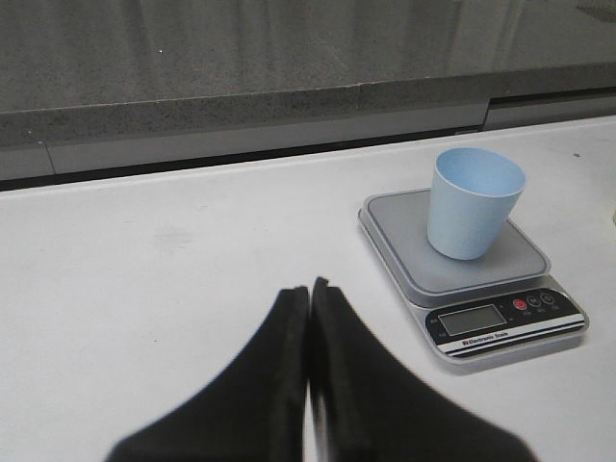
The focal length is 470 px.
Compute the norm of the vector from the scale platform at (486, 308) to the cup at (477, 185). Roughly 4.4 inches
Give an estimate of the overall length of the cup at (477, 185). Roughly 4.0 inches
